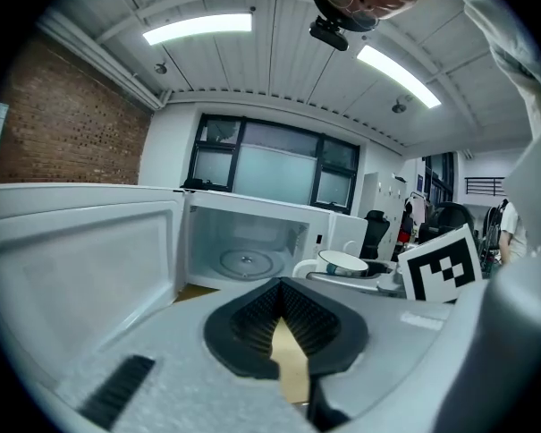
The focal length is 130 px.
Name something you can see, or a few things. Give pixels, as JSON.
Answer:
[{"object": "cup", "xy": [344, 264]}]

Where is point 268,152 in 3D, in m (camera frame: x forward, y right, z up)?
(2.483, -0.040, 1.253)

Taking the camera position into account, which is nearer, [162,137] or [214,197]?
[214,197]

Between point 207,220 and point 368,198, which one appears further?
point 368,198

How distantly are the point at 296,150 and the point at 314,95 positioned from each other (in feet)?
3.525

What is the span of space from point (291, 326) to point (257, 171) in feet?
8.635

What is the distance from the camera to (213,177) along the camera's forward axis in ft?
8.194

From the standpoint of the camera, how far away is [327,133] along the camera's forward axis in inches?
94.15

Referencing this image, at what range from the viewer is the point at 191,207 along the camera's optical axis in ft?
0.936

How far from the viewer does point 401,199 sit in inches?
78.10

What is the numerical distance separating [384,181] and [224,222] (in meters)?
2.715

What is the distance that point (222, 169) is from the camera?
248.2 cm

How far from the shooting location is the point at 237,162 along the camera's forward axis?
2.471 meters

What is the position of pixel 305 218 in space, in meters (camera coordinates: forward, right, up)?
(0.299, 0.079, -0.005)

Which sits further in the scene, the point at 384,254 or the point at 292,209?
the point at 384,254

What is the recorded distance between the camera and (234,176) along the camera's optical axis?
2.509 meters

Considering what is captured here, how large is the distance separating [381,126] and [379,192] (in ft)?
4.618

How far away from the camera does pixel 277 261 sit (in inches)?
18.08
